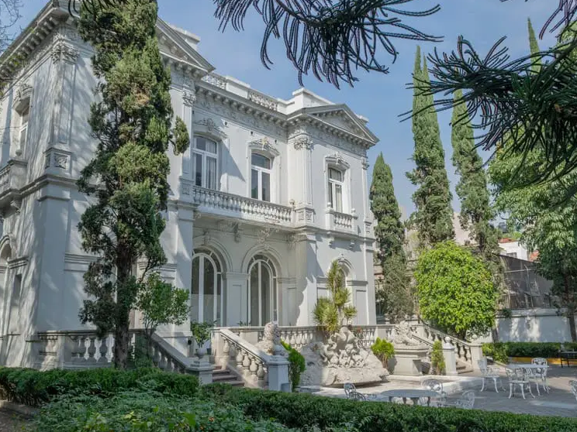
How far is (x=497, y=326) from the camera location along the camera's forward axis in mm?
27240

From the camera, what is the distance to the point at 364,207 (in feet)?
75.4

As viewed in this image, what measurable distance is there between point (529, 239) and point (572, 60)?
18077mm

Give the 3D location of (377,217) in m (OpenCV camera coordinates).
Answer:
(5.08, 0.11, 27.84)

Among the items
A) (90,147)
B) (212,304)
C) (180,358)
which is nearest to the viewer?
(180,358)

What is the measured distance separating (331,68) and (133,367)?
9.96m

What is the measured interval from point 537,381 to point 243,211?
10773mm

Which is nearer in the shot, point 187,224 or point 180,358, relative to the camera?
point 180,358

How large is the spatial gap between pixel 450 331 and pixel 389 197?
31.6 ft

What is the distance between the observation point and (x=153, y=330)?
11259mm

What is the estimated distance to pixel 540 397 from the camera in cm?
1330

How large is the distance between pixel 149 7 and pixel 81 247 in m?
6.12

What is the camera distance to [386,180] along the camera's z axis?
28.5 m

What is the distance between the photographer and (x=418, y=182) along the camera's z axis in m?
25.4

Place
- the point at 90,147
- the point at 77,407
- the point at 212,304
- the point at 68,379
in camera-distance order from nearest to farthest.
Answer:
the point at 77,407 < the point at 68,379 < the point at 90,147 < the point at 212,304

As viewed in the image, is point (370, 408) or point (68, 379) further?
point (68, 379)

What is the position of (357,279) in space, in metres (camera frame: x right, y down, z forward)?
(3.10, 2.82, 21.70)

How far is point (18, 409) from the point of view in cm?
1022

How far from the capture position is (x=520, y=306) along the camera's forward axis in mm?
28470

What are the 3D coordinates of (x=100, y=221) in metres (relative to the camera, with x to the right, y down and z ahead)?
(-4.20, 0.11, 10.88)

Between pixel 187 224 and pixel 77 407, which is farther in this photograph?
pixel 187 224

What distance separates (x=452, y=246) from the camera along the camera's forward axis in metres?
20.8

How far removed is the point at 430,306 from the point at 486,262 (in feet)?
17.9
